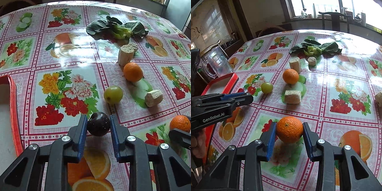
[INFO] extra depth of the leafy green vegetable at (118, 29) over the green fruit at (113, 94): 8.8 centimetres.
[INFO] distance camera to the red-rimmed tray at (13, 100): 11.6 centimetres.
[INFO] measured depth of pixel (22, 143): 11.2 centimetres.
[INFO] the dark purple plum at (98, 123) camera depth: 11.5 centimetres.
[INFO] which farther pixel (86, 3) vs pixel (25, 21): Pixel (86, 3).
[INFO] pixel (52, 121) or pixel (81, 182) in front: Pixel (81, 182).
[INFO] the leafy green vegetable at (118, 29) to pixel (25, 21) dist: 26.6 centimetres.
